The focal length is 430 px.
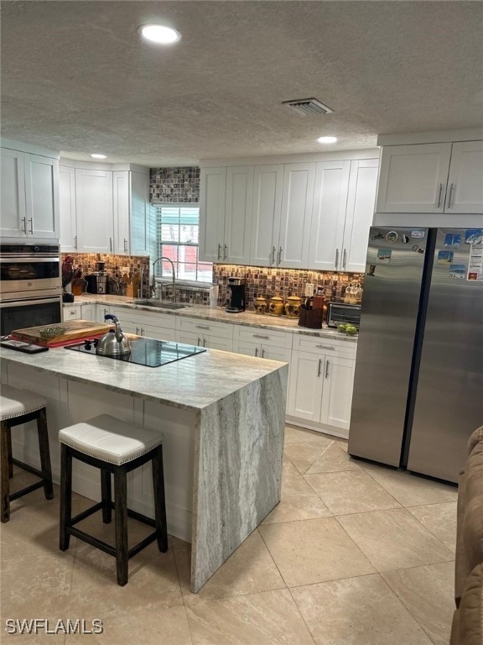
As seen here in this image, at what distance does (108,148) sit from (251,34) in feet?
9.14

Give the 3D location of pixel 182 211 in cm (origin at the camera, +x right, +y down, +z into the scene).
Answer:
(-73, -137, 524)

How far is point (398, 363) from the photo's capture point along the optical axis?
3.20 metres

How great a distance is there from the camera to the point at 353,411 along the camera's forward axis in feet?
11.3

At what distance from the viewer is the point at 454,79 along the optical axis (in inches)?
78.1

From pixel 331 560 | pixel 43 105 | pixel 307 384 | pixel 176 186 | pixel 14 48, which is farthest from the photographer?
pixel 176 186

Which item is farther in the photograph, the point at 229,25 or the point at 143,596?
the point at 143,596

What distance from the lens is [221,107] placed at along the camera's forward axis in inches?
102

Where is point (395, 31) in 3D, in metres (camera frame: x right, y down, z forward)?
(0.56, -1.07, 1.56)

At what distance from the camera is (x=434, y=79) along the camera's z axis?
6.52 feet

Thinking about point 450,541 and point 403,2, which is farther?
point 450,541

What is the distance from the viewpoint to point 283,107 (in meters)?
2.53

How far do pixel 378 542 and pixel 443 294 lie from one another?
1.68 m

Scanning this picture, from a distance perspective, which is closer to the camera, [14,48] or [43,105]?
[14,48]

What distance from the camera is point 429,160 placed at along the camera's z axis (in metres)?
2.98

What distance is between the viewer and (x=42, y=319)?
425 cm

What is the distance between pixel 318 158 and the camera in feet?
12.6

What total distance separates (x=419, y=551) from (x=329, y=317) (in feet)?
6.60

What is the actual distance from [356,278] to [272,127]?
1.74 m

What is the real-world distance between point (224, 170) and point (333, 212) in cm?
126

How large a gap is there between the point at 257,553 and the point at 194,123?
2769mm

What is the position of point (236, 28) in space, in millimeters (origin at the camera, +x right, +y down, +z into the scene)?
(-17, -1097, 1588)

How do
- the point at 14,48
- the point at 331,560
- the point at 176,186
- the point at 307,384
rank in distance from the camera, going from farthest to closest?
the point at 176,186 > the point at 307,384 > the point at 331,560 > the point at 14,48
